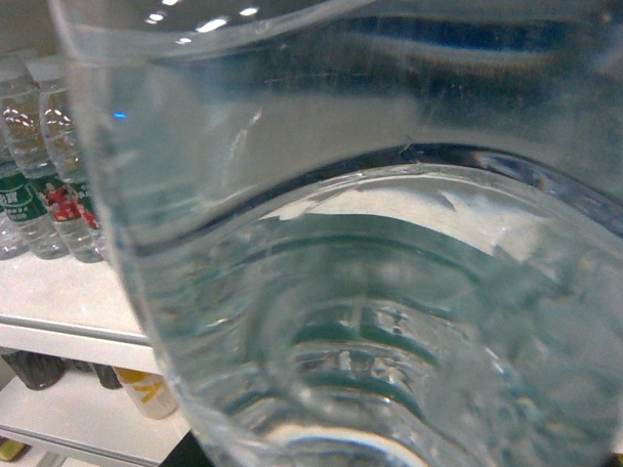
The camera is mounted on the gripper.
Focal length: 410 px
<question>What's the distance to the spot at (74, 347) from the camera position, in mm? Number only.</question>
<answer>399</answer>
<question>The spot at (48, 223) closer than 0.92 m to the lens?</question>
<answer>Yep</answer>
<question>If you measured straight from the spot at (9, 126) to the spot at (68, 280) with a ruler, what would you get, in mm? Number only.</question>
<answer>171</answer>
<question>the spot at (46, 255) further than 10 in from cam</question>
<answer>Yep</answer>
